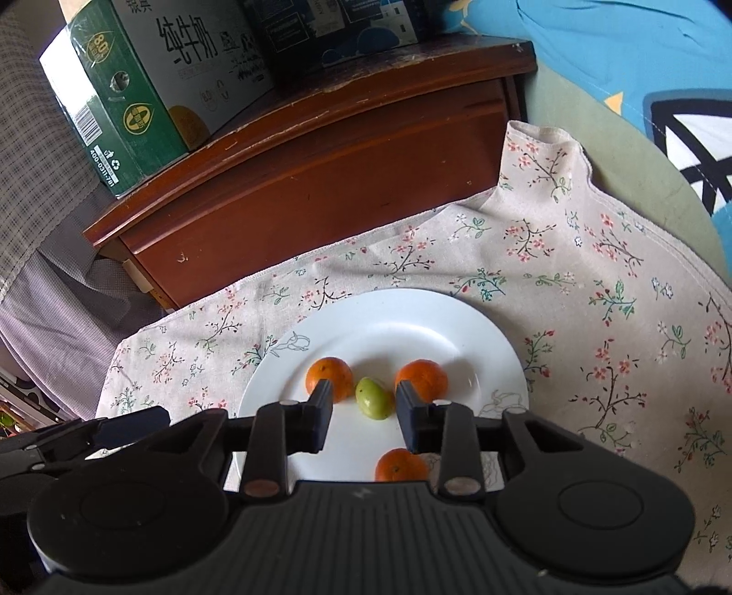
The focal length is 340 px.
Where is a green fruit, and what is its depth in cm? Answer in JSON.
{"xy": [374, 398], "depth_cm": 20.8}
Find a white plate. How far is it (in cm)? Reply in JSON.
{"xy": [389, 304], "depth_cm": 27.3}
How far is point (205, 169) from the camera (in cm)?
26.1
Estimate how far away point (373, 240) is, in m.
0.348
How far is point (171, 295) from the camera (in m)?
0.380
